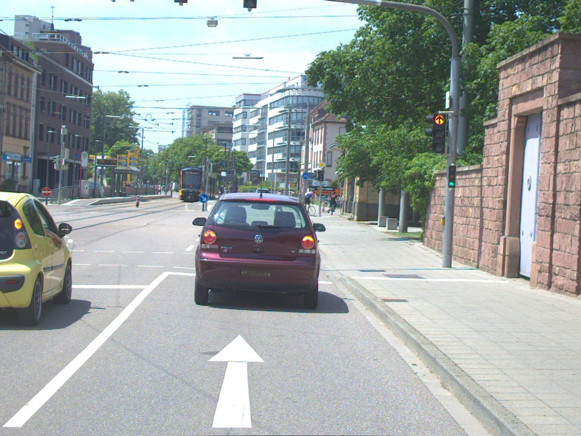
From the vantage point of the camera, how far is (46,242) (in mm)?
13638

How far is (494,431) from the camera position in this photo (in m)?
8.12

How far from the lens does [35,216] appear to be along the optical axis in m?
13.5

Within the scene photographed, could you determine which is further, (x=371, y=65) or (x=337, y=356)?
(x=371, y=65)

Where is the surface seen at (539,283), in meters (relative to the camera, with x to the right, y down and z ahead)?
(4.19, 1.09, 20.96)

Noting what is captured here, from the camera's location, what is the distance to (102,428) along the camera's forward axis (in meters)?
7.98

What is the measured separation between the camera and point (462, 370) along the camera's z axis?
10016 mm

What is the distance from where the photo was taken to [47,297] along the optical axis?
1335 centimetres

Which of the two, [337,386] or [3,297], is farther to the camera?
[3,297]

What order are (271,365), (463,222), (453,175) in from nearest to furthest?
(271,365), (463,222), (453,175)

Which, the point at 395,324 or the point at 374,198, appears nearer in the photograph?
the point at 395,324

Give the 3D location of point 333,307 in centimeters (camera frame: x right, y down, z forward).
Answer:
(57, 118, 1656)

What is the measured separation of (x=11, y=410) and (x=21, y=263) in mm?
4730

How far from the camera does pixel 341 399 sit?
922 cm

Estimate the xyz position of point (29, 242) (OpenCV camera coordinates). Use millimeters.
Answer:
(-2780, 258, 13224)

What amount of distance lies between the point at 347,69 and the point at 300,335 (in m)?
26.0

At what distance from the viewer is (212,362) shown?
10987 mm

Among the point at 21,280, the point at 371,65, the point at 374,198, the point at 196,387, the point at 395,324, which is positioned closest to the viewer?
the point at 196,387

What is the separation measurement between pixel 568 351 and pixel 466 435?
11.9 feet

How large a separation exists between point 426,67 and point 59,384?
2596cm

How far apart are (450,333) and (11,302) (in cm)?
459

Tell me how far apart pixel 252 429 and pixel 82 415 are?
4.19 feet

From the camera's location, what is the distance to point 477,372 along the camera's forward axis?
9.86m
